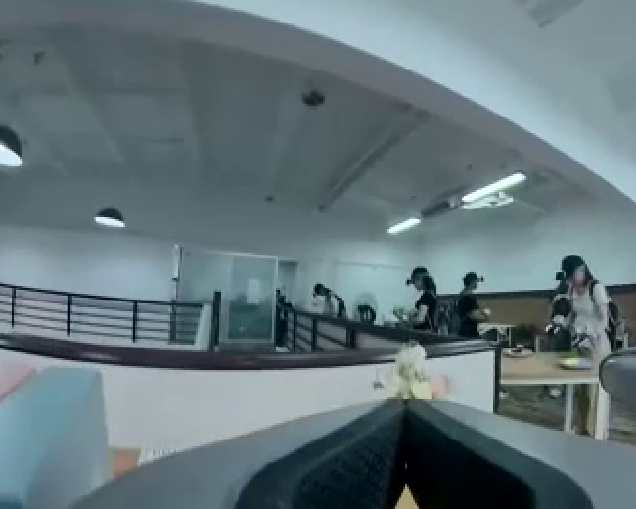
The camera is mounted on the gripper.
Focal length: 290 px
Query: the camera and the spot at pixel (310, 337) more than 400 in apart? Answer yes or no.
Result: no
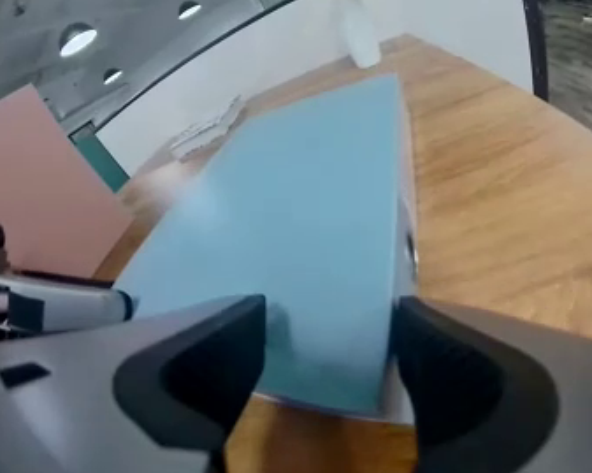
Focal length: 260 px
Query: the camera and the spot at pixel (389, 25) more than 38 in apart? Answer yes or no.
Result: no
